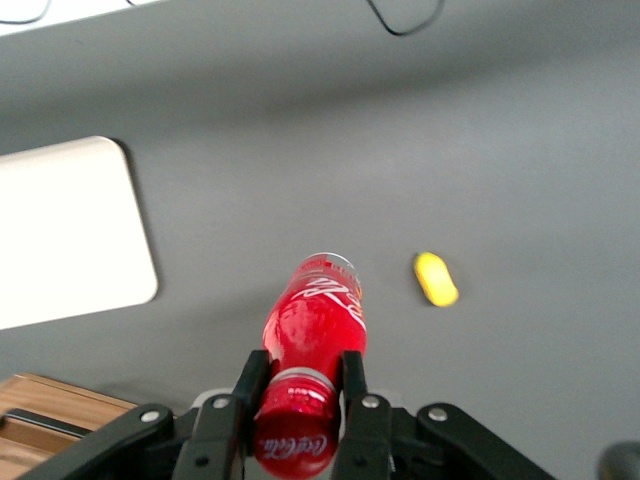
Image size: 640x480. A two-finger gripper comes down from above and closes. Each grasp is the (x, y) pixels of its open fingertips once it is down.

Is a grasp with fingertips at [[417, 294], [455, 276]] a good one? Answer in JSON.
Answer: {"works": true}

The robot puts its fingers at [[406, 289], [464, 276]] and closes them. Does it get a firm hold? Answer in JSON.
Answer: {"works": true}

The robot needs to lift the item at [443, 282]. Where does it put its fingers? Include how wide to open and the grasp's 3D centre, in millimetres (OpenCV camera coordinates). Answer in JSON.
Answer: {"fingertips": [[414, 286], [451, 269]], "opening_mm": 62, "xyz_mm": [164, 57, 583]}

